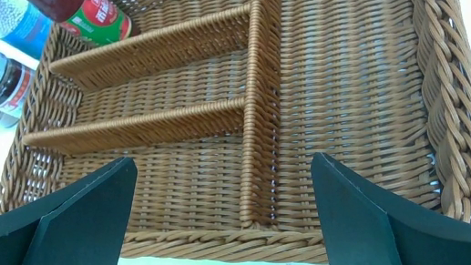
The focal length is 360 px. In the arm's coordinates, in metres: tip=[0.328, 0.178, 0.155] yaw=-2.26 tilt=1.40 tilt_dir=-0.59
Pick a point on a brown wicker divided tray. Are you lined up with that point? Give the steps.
Brown wicker divided tray: pixel (304, 34)
Where the gripper would land if lowered vertically: (314, 220)
Error right in the image ≈ 0.011 m, ignoring height (the point only appears left of the landing spot because of the viewpoint)
Error up in the image ≈ 0.154 m
Image right, in the arm's axes = (cos(yaw), sin(yaw)) = (cos(-2.26), sin(-2.26)) = (-0.636, -0.772)
Image up, in the arm's axes = (-sin(yaw), cos(yaw)) = (0.772, -0.636)
Move = error right · image right + error up · image up = 0.011 · (-0.636, -0.772) + 0.154 · (0.772, -0.636) = (0.112, -0.106) m
Target = tip + move = (0.328, 0.178) + (0.112, -0.106) = (0.440, 0.072) m
Distance to move = √(0.112² + (-0.106)²) = 0.154 m
Lined up (within 0.02 m)? 0.154 ≥ 0.02, so no
